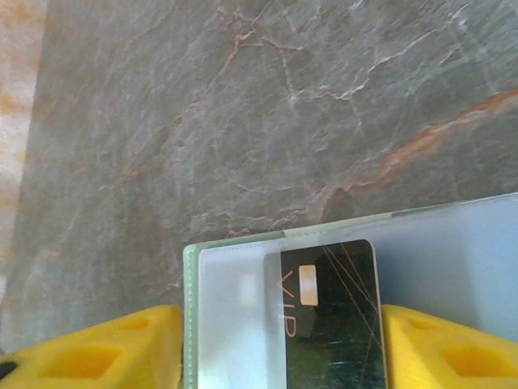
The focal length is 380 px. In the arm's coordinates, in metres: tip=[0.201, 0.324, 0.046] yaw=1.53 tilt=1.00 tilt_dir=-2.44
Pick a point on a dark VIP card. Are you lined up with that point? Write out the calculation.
Dark VIP card: at (329, 285)
Where the gripper would land if lowered straight down: (307, 319)
Error right in the picture ≈ 0.008 m
Error up in the picture ≈ 0.009 m
Picture right, in the arm's axes = (cos(yaw), sin(yaw)) = (cos(1.53), sin(1.53)) = (0.041, 0.999)
Picture up, in the arm's axes = (-sin(yaw), cos(yaw)) = (-0.999, 0.041)
Move = error right * picture right + error up * picture up = 0.008 * (0.041, 0.999) + 0.009 * (-0.999, 0.041) = (-0.009, 0.008) m
Goal = tip + move = (0.201, 0.324) + (-0.009, 0.008) = (0.192, 0.332) m
Length of the move = sqrt((-0.009)^2 + 0.008^2) = 0.012 m
Lined up (within 0.02 m)? 0.012 < 0.02, so yes
